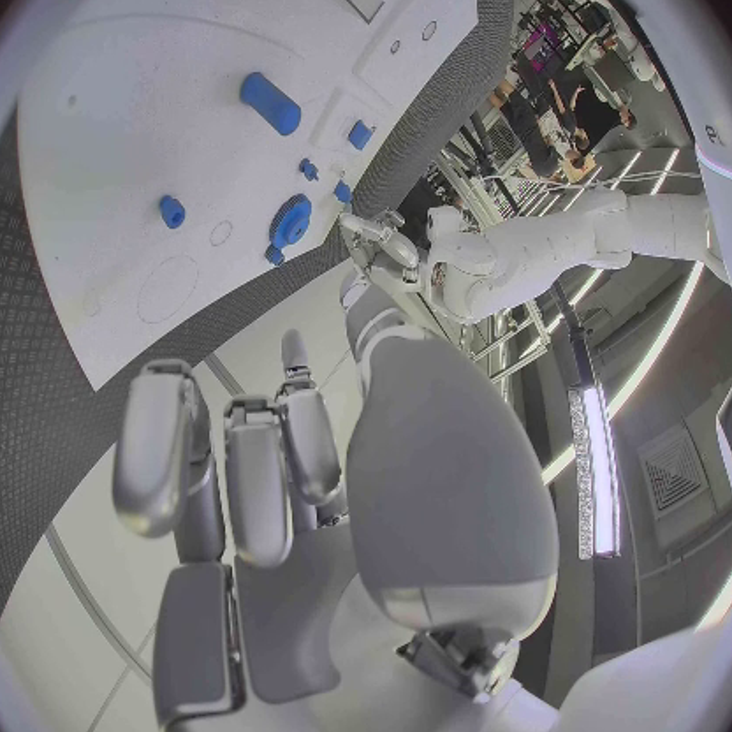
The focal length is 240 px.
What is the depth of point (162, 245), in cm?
13.1
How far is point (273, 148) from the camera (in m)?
0.157
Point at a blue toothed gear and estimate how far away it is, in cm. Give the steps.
Location: (289, 224)
Edges: (266, 255), (308, 198)
Size in pixels = sqrt((308 - 266)^2 + (255 - 198)^2) = 71 px
Real size ≈ 7.8 cm
Depth = focal length * real size / size in pixels = 240 * 7.8 / 71 = 26.4 cm
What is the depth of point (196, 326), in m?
0.256
